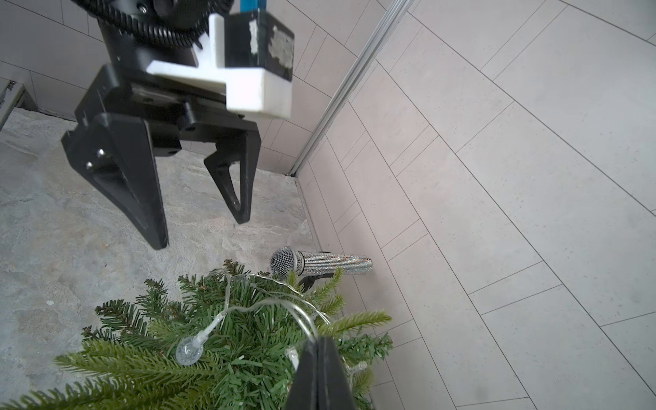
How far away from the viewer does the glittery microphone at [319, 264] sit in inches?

Around 15.5 in

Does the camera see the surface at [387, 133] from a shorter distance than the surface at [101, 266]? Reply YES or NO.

NO

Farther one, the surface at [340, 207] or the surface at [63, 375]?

The surface at [340, 207]

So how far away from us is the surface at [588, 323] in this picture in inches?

Around 12.8 in

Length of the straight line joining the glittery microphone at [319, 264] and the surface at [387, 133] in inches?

Around 16.1 in

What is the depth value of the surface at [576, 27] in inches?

Around 13.8 in

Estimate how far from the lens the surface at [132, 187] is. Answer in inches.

Around 5.8 in

